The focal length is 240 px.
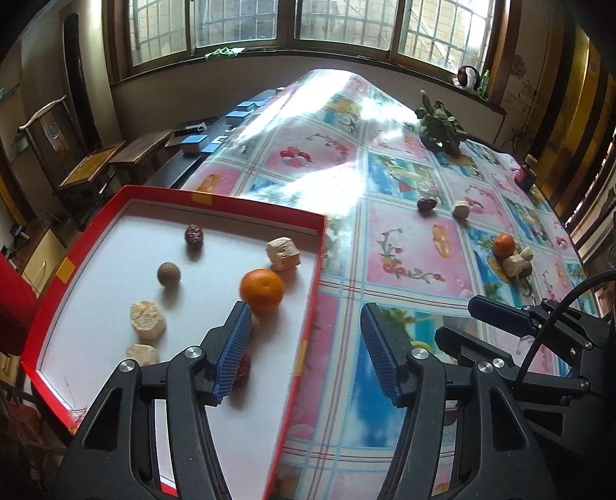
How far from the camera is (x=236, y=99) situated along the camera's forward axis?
117.0 cm

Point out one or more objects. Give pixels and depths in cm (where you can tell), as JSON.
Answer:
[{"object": "beige cube", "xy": [283, 254], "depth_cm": 19.3}, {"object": "brown ball", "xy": [168, 274], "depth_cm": 17.1}, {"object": "red date", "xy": [243, 370]}, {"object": "dark date", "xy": [193, 235], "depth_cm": 20.5}, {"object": "dark plant ornament", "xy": [441, 128], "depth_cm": 40.9}, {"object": "red tray", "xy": [313, 284]}]

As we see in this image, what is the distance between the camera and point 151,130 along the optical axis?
1.307m

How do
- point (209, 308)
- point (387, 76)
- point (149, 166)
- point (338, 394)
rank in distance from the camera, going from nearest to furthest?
point (338, 394)
point (209, 308)
point (387, 76)
point (149, 166)

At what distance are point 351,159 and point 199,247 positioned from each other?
273 millimetres

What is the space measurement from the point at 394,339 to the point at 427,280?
163 millimetres

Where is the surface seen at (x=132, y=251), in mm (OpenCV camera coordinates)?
(-183, 0, 204)

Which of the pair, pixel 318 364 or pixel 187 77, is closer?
pixel 318 364

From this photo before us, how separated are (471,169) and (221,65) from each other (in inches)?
53.94

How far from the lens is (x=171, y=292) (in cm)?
18.2

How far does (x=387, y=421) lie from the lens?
0.449 ft

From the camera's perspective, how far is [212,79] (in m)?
1.062

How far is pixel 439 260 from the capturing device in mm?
238

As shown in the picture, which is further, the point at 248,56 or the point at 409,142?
the point at 248,56

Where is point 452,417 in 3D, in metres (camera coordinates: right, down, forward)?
(0.123, 0.138, 0.132)

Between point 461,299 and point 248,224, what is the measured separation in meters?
0.239

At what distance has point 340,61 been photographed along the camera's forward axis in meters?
0.943

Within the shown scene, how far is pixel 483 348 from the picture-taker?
0.304 ft
